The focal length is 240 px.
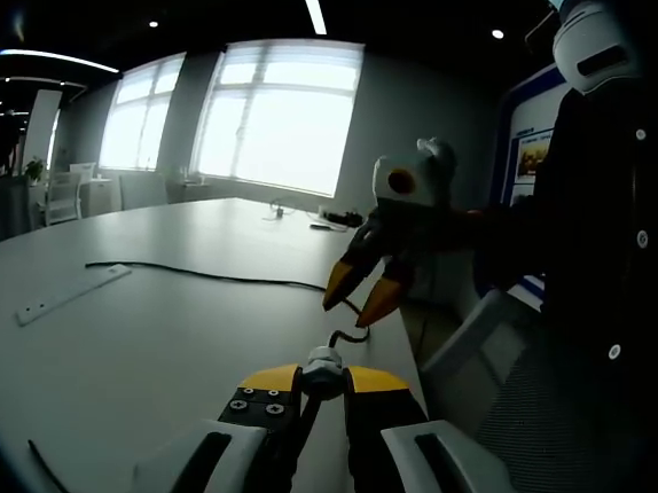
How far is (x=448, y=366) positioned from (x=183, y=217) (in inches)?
42.51

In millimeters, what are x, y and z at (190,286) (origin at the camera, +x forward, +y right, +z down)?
(411, -267, 74)

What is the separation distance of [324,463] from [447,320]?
259.6cm

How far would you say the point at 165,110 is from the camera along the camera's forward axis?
244.1 centimetres

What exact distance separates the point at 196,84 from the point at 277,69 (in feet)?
3.724

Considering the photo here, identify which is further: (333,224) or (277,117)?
(277,117)

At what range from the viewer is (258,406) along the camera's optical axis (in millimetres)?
71

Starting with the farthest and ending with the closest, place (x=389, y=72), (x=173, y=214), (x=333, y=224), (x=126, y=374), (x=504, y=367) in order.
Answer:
1. (x=389, y=72)
2. (x=333, y=224)
3. (x=173, y=214)
4. (x=504, y=367)
5. (x=126, y=374)

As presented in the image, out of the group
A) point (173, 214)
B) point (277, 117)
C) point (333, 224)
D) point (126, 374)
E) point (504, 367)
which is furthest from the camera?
point (277, 117)

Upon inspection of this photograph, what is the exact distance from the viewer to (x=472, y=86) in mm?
1855

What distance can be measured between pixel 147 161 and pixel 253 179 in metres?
1.867

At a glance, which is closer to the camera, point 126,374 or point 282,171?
point 126,374

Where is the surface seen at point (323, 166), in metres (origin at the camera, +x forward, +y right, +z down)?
(2.377, -0.048, -0.811)

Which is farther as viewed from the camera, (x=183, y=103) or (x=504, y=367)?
(x=183, y=103)

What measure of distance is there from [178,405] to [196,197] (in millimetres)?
2890

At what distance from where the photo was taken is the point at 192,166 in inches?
99.80

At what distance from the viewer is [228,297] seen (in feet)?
1.355

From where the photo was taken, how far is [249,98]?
7.612ft

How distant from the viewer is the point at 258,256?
2.191ft

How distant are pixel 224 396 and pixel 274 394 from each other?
0.186 metres

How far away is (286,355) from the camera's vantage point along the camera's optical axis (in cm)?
30.1

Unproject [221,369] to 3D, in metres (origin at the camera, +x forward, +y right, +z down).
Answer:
(0.242, -0.127, 0.146)

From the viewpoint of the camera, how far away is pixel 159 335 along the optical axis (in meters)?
0.257
